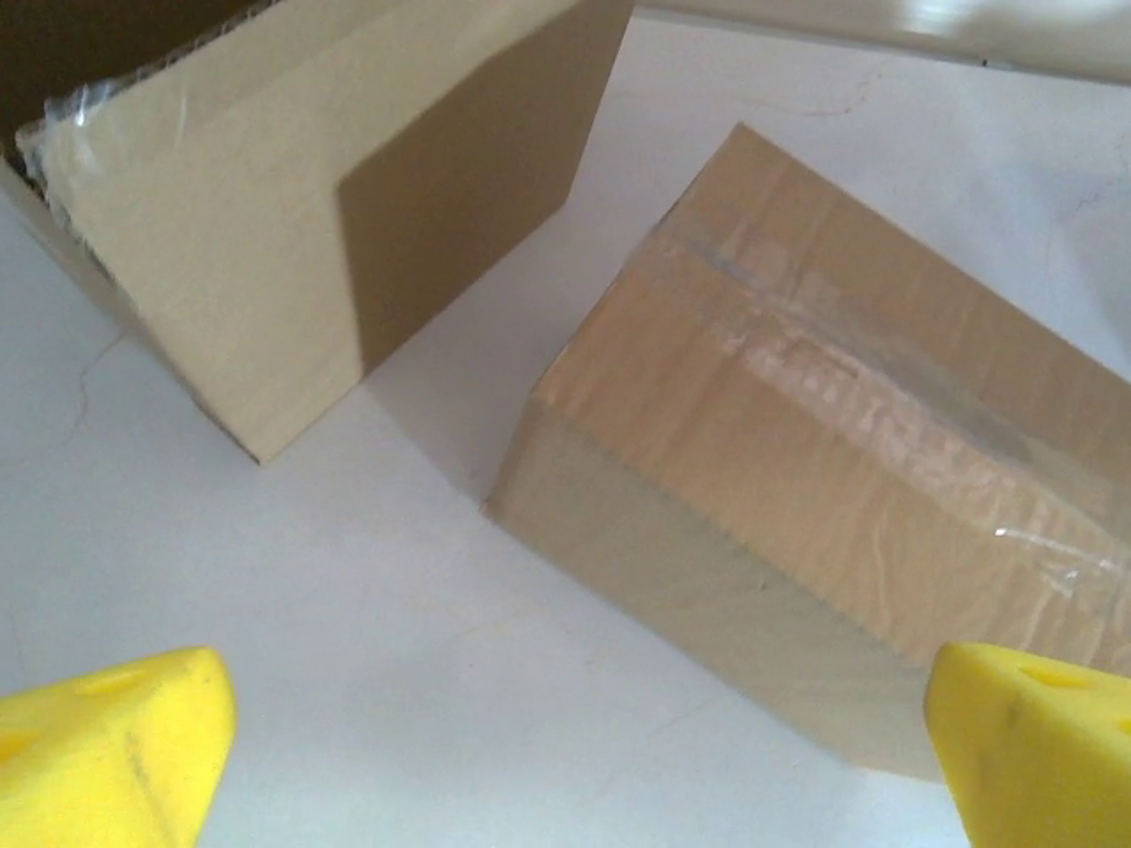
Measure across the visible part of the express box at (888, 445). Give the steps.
Real span ≈ 19.6 cm
Opposite edges: (732, 680), (991, 292)
Apparent span = √((991 - 732)² + (680 - 292)²) = 467 px
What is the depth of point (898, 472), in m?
0.208
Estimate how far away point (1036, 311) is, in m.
0.461
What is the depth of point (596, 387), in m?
0.199
